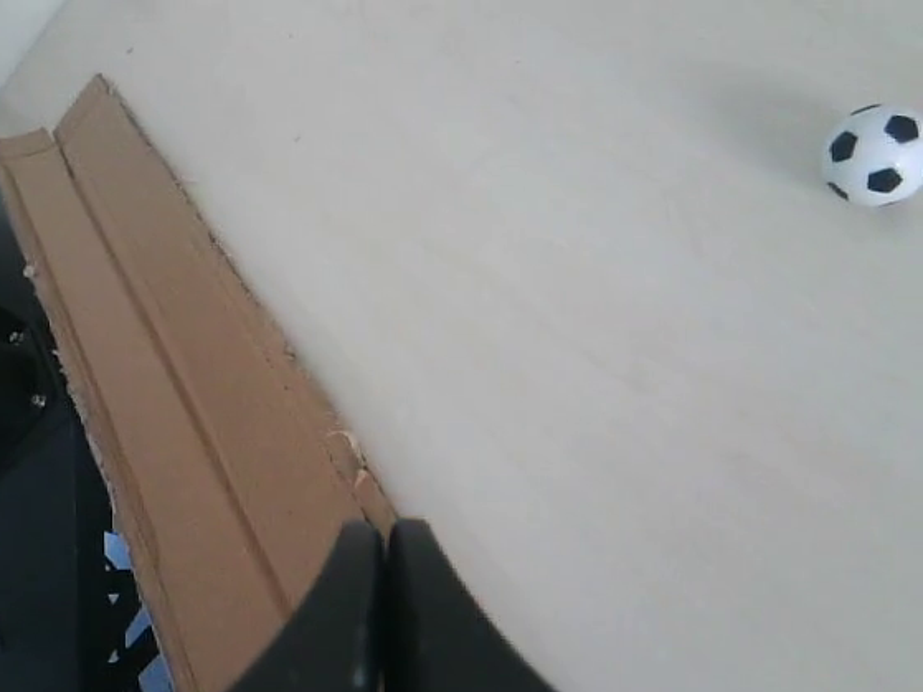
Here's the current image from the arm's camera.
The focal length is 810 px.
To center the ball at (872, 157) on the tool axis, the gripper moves 16.8 cm to the right and 3.9 cm up.
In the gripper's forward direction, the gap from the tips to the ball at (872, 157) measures 18.6 cm.
